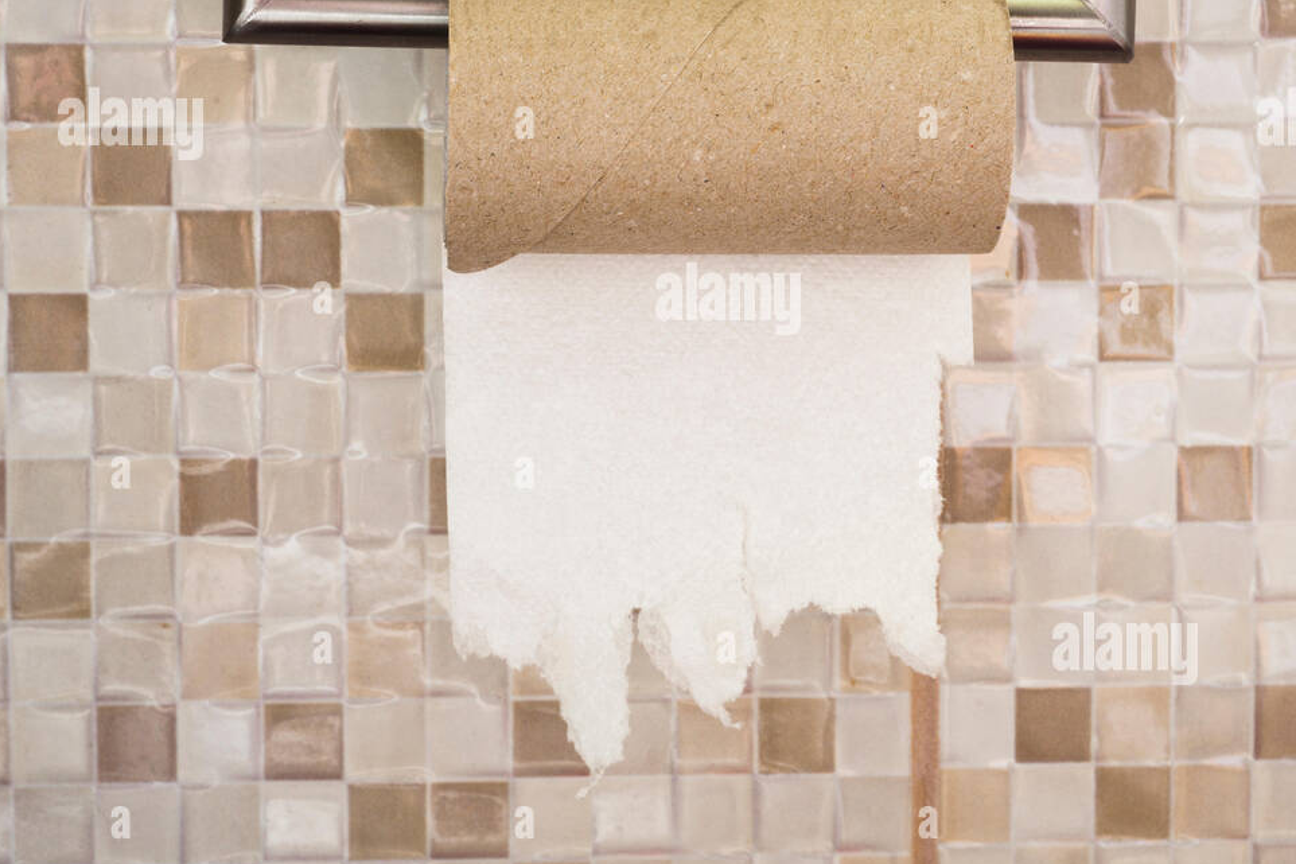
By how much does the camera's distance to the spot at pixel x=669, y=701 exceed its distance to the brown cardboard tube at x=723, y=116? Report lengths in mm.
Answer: Approximately 56 millimeters
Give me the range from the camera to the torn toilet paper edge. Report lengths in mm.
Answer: Approximately 343 millimeters
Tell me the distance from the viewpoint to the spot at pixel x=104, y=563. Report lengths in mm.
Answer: Approximately 346 millimeters
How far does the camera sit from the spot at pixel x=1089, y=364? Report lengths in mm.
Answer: Approximately 352 millimeters
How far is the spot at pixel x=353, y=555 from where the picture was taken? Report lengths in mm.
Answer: Approximately 347 millimeters
